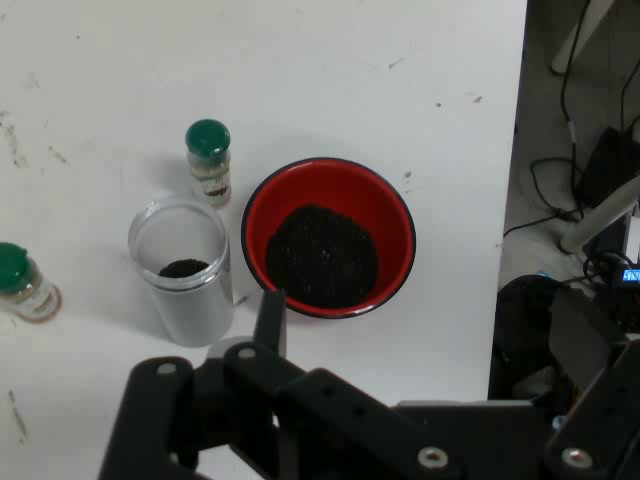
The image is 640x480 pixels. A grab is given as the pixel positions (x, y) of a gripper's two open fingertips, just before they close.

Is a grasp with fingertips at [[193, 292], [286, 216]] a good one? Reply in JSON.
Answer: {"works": false, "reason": "finger_hits_object"}

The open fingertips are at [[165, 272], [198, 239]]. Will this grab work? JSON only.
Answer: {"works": false, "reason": "too_narrow"}

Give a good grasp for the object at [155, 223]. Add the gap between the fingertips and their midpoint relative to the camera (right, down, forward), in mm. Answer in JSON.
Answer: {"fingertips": [[119, 270], [243, 239]], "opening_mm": 83, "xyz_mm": [-93, 11, 410]}

